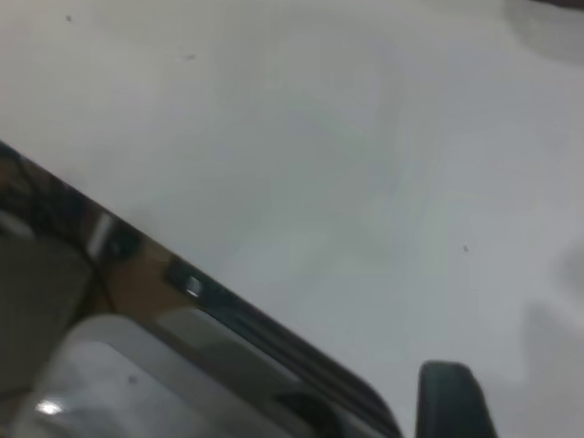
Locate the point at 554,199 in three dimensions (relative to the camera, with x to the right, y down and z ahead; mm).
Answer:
(127, -9, 372)

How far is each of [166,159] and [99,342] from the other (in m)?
0.441

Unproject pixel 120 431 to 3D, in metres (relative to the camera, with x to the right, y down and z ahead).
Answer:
(-0.181, 0.225, 0.804)

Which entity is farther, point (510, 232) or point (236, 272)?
point (236, 272)

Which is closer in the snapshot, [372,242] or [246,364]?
[372,242]

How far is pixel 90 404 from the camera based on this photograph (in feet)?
2.691

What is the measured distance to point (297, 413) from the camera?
2.805 feet

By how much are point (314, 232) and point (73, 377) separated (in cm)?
51.6

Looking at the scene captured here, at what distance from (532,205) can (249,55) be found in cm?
17.5

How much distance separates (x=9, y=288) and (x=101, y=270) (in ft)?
0.917

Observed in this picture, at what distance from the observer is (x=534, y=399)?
36.8 centimetres

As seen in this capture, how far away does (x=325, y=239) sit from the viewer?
409mm

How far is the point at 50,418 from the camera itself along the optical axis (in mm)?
833

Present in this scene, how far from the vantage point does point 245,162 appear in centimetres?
42.7

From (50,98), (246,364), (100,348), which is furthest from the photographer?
(246,364)

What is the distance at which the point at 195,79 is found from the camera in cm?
44.1

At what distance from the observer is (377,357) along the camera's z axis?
395 mm

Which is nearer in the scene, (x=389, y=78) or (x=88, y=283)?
(x=389, y=78)

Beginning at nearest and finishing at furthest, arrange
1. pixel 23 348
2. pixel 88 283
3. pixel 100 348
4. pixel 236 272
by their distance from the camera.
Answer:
pixel 236 272 → pixel 100 348 → pixel 23 348 → pixel 88 283

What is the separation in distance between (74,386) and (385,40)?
581 millimetres

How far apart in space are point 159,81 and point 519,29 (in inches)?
7.97

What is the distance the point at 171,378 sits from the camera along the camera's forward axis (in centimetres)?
80.4

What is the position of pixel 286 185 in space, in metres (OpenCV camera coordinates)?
(-0.003, -0.018, 0.418)
